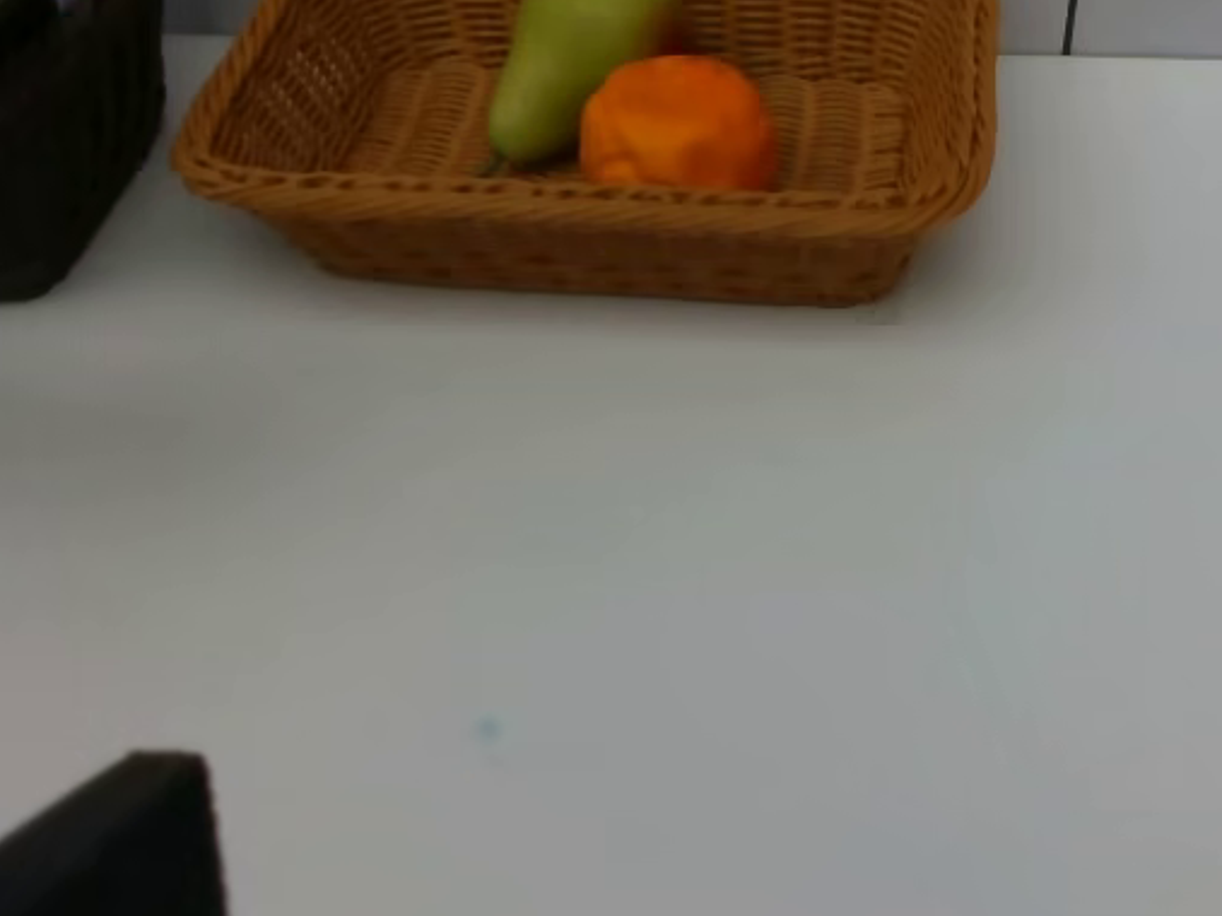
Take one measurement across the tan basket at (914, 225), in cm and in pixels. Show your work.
Physical size ~ 29.5 cm
Opposite edges: (195, 97), (993, 121)
Size in pixels = sqrt((993 - 195)**2 + (121 - 97)**2) = 798 px
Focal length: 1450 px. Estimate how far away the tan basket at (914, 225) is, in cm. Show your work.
Depth = focal length * physical size / size in pixels = 1450 * 29.5 / 798 = 53.6 cm
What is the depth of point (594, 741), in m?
0.43
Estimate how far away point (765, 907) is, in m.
0.39
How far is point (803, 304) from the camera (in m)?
0.56
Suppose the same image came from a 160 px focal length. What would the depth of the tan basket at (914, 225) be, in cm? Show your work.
Depth = focal length * physical size / size in pixels = 160 * 29.5 / 798 = 5.9 cm
